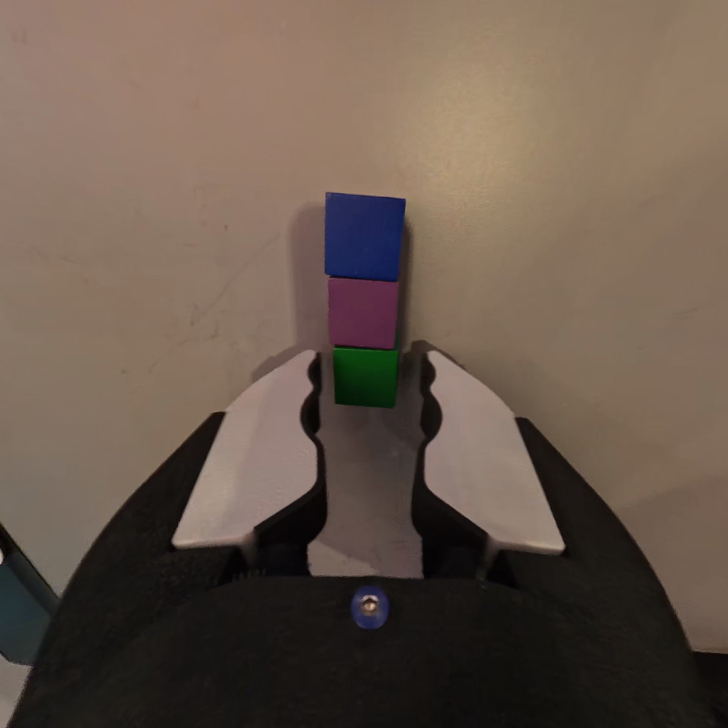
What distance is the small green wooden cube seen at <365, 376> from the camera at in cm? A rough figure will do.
13 cm
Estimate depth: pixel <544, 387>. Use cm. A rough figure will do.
15 cm
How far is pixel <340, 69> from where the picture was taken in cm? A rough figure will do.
11 cm
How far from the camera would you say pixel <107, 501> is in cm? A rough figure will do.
22 cm
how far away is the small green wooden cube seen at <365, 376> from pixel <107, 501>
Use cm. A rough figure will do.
20 cm
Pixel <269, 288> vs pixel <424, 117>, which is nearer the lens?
Pixel <424, 117>
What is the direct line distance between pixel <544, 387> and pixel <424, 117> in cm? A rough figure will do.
12 cm
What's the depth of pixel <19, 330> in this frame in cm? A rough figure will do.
17 cm
